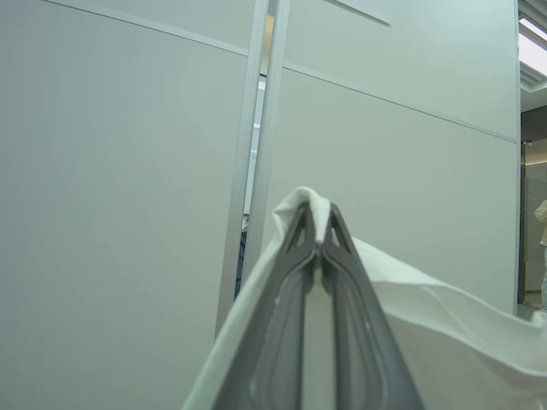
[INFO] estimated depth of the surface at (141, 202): 589 millimetres
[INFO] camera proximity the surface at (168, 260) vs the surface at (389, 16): The surface at (168, 260)
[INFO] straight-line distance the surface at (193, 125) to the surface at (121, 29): 237 millimetres
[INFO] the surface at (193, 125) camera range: 619 millimetres
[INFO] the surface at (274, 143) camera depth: 674 millimetres
